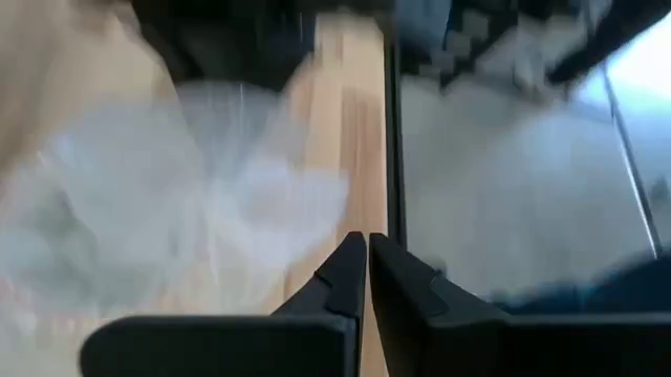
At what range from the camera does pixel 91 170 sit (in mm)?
260

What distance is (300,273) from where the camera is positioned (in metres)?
0.287

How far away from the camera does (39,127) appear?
0.845ft

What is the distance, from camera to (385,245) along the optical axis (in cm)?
9.2

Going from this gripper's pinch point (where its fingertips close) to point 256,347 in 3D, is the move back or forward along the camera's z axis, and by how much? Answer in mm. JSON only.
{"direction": "back", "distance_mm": 75}

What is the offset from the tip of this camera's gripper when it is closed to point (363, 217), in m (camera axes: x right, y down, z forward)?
(0.014, 0.005, 0.214)

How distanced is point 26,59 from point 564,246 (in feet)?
5.919

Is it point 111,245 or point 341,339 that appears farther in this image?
point 111,245

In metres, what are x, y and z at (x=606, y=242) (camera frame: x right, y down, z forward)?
(1.285, 0.244, 1.608)

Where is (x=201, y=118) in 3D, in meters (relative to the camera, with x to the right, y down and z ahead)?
(-0.123, -0.065, 0.304)

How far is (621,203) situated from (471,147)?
0.940 m

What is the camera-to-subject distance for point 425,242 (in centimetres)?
128.1

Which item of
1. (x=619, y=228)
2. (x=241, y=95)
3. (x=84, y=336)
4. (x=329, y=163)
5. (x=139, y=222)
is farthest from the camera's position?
(x=619, y=228)

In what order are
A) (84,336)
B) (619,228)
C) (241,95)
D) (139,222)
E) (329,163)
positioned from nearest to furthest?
(241,95) → (84,336) → (139,222) → (329,163) → (619,228)

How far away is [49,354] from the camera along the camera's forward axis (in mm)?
216

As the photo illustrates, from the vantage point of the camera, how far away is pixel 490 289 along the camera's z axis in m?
1.302

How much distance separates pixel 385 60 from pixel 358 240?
1.165ft

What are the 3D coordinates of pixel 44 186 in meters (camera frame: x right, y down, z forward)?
(-0.215, -0.003, 0.246)

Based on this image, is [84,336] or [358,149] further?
[358,149]

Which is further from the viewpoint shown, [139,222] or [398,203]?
[398,203]

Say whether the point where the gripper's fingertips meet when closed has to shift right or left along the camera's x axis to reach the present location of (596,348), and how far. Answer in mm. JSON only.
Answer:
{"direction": "right", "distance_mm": 17}

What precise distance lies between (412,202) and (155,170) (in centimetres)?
113.2

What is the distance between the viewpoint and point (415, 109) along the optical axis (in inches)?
58.37

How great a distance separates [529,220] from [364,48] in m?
1.396

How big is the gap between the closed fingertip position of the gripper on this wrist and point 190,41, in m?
0.111

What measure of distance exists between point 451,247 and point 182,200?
1194 mm

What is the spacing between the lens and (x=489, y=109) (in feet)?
5.388
